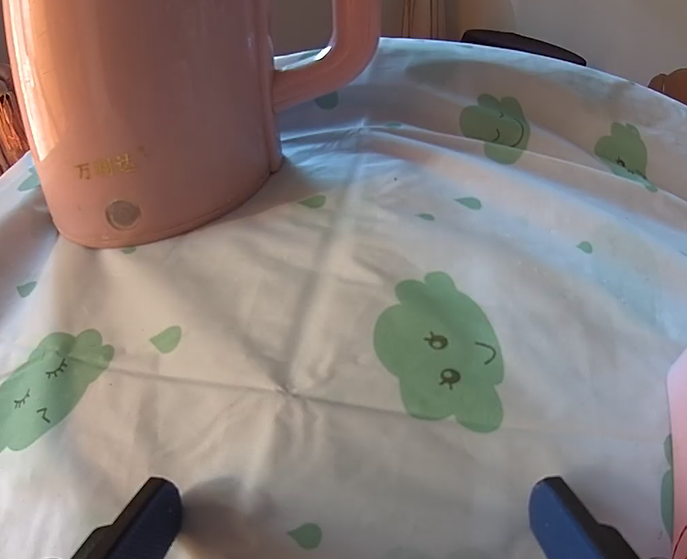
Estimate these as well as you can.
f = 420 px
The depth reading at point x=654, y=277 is 167 mm.
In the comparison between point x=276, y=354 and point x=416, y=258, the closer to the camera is point x=276, y=354.
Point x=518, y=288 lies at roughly 159 mm from the camera.
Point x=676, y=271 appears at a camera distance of 168 mm.
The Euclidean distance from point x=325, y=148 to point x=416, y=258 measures 111 mm.
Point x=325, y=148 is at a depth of 245 mm.
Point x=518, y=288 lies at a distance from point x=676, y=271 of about 102 mm.
